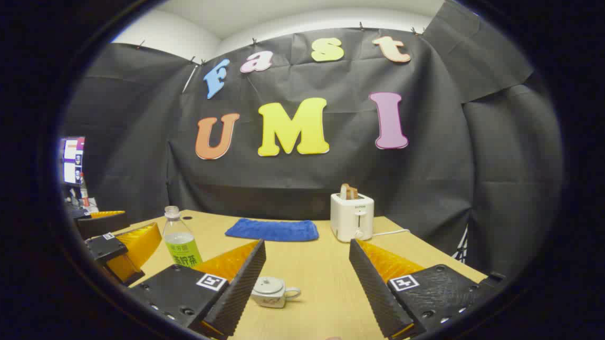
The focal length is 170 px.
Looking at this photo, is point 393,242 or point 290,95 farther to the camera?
point 290,95

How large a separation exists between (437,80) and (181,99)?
1.77 m

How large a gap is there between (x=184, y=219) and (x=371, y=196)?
0.95m

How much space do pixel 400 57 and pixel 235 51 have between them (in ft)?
4.03

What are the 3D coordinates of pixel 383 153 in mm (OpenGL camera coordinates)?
(360, 82, -688)

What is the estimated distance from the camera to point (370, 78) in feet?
2.30

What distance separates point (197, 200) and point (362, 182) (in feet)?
3.15

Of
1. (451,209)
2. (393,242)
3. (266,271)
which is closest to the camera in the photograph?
(266,271)

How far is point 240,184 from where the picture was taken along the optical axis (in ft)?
2.71

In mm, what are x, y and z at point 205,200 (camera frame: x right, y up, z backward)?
(-580, -207, -868)

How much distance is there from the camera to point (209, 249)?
423 mm

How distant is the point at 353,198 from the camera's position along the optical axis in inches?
23.39

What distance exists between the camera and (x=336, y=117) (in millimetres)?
754

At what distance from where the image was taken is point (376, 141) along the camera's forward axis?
2.258ft

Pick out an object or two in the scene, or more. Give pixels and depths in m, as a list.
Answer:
- folded blue cloth (272, 230): 0.617 m
- little white teapot (272, 292): 0.195 m
- white toaster (352, 216): 0.506 m

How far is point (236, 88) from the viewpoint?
0.91m

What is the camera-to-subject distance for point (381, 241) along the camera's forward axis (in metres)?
0.48

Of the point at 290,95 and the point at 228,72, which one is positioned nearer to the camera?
the point at 290,95
